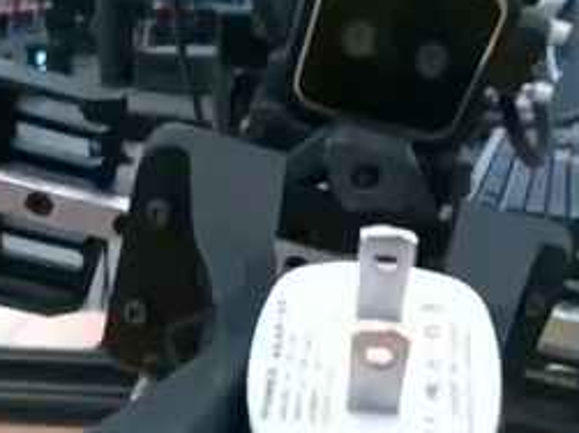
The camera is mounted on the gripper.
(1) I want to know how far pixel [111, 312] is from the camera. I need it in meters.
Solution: The depth is 0.170 meters.
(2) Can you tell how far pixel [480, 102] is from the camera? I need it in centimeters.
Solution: Roughly 18.5 centimeters.
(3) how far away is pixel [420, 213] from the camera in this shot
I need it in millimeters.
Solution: Roughly 182 millimeters from the viewpoint.
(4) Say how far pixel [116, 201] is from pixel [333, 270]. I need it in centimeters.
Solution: I get 9.1 centimeters.
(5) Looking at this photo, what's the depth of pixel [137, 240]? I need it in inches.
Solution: About 6.5 inches from the camera.
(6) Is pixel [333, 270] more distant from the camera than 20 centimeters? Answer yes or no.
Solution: No.
